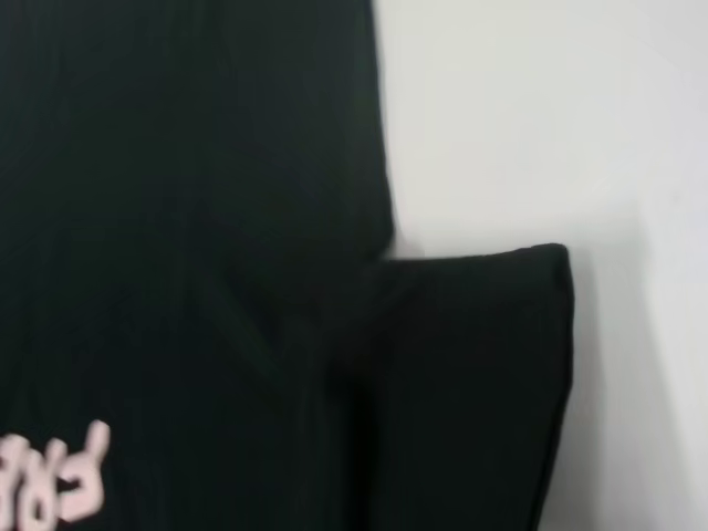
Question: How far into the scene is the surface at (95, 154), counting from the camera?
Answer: Approximately 17.7 in

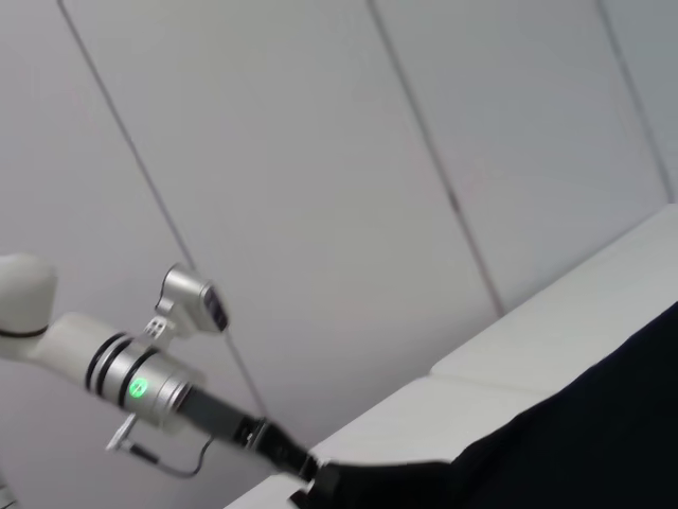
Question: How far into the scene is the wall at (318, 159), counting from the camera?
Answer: Approximately 36.4 in

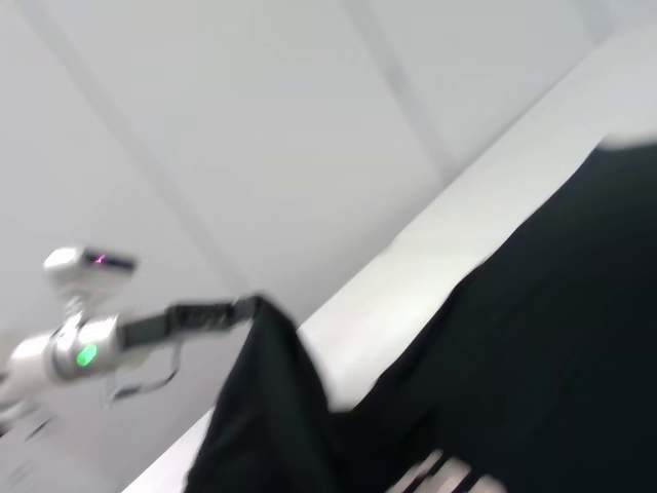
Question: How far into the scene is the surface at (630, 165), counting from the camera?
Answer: Approximately 27.1 in

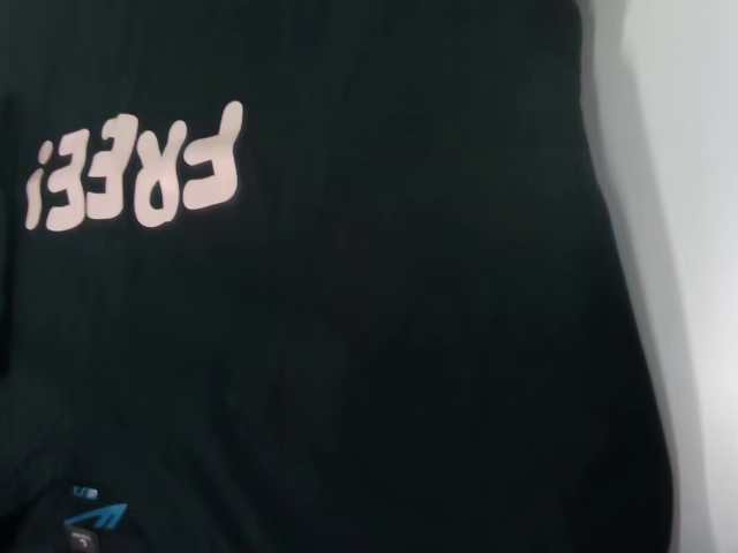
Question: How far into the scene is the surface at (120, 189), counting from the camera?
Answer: Approximately 13.5 in

